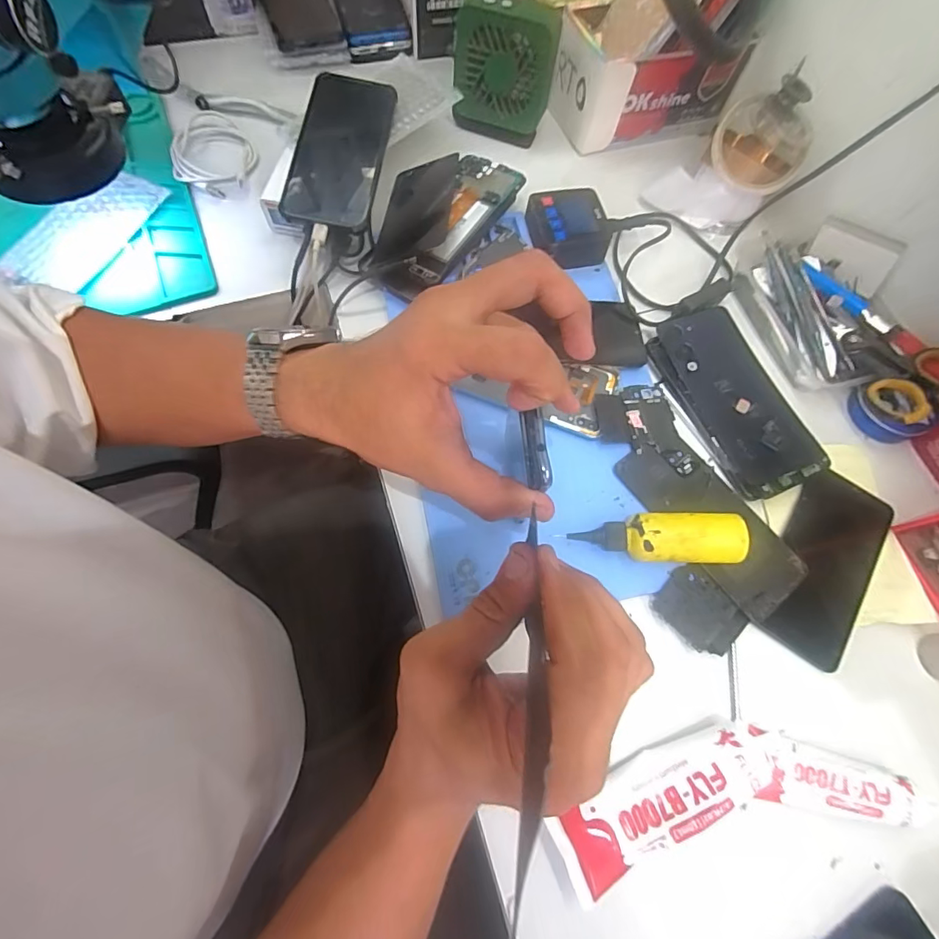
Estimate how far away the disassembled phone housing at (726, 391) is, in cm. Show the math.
Opposite edges: (674, 317), (792, 487)
True size ~ 18.1 cm
Size in the image = sqrt((792 - 674)**2 + (487 - 317)**2) = 207 px
Focal length ~ 480 px
Distance from the camera = focal length * true size / size in the image = 480 * 18.1 / 207 = 42.0 cm
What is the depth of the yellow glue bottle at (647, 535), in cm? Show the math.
Opposite edges: (566, 537), (750, 537)
True size ~ 13.6 cm
Size in the image = 750 - 566 = 184 px
Distance from the camera = focal length * true size / size in the image = 480 * 13.6 / 184 = 35.5 cm
